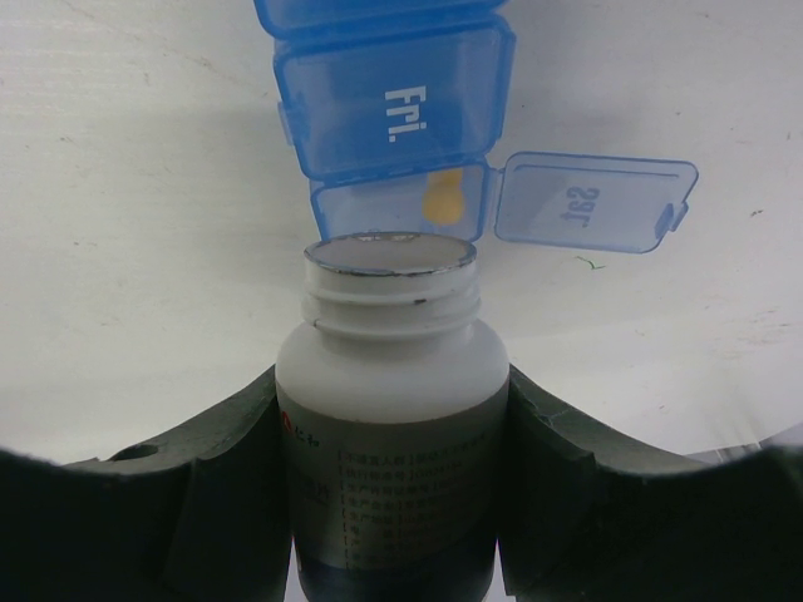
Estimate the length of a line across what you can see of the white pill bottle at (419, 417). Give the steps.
Real size: about 4.4 cm
Edge pixels: (281, 417), (503, 417)
Size in the image = 503 - 281 = 222 px
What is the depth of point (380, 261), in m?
0.094
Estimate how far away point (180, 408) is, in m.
0.220
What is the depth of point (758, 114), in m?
0.134
